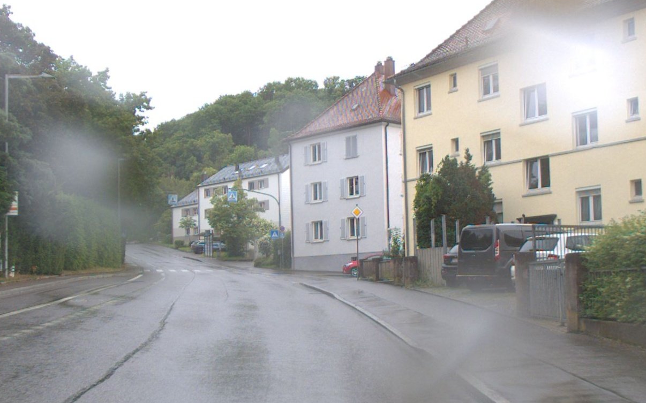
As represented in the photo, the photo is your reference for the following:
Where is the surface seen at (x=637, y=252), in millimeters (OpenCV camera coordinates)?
(4325, 672, 12094)

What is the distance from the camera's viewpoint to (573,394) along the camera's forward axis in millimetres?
8079

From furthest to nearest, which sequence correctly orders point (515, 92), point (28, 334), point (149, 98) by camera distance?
point (149, 98) → point (515, 92) → point (28, 334)

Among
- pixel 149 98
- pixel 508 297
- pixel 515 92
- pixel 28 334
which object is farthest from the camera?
pixel 149 98

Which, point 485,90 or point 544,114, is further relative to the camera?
point 485,90

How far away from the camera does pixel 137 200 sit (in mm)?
67849

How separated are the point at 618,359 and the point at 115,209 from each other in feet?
199

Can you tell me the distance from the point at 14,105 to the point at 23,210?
485 cm

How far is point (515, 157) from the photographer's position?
118ft

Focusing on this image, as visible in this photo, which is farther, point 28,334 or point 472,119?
point 472,119

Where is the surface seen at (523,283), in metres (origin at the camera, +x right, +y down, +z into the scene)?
(3.97, 1.55, 17.24)

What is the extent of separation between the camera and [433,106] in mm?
39979

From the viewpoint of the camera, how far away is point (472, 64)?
3810cm

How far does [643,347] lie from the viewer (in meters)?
11.1

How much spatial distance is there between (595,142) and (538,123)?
9.06 ft

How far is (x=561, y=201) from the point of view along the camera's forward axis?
111ft

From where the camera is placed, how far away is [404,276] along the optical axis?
30.9 m

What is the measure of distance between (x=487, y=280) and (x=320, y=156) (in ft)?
134

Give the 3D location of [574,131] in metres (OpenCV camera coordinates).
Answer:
(9.61, -2.56, 33.70)

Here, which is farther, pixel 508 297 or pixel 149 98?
pixel 149 98

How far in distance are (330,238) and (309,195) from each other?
148 inches

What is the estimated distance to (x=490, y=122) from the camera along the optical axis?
3712 cm

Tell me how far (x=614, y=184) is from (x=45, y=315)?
2151 centimetres
